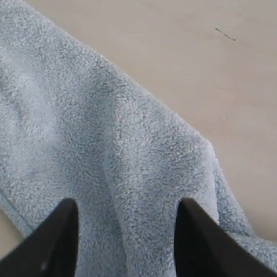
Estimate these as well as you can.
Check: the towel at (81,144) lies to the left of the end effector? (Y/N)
Y

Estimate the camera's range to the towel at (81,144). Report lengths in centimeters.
Approximately 29.3cm

